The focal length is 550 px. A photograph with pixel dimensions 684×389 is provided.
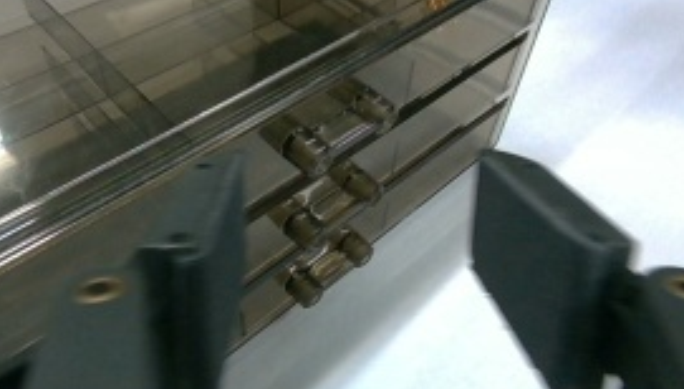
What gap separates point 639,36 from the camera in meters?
0.354

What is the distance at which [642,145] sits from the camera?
0.286 meters

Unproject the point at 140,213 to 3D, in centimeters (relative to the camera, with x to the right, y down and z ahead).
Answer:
(-3.8, 0.4, 10.3)

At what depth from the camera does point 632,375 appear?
0.070 meters

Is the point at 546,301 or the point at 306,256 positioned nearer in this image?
the point at 546,301

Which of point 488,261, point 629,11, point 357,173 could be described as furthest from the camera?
point 629,11

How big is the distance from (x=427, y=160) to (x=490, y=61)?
4.4cm

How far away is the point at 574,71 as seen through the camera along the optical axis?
0.324 meters

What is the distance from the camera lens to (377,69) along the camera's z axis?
15.5cm

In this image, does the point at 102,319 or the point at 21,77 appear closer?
the point at 102,319

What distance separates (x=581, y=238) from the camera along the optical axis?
0.239 feet

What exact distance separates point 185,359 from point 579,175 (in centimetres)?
23.8

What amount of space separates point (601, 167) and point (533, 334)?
0.703ft

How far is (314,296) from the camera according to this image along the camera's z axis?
0.191 metres

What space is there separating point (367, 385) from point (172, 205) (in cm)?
13.2

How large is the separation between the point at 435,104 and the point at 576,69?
0.174 meters

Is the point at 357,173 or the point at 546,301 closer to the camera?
the point at 546,301

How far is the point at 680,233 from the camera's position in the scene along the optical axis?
0.820ft

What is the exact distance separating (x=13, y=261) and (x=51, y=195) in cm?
1.5

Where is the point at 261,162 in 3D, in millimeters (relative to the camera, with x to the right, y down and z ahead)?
(-22, -9, 145)

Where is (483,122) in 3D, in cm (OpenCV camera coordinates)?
(6.1, -3.1, 23.8)

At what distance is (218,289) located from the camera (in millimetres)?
78

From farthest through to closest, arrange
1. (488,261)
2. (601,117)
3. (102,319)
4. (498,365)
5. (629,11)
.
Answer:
(629,11), (601,117), (498,365), (488,261), (102,319)
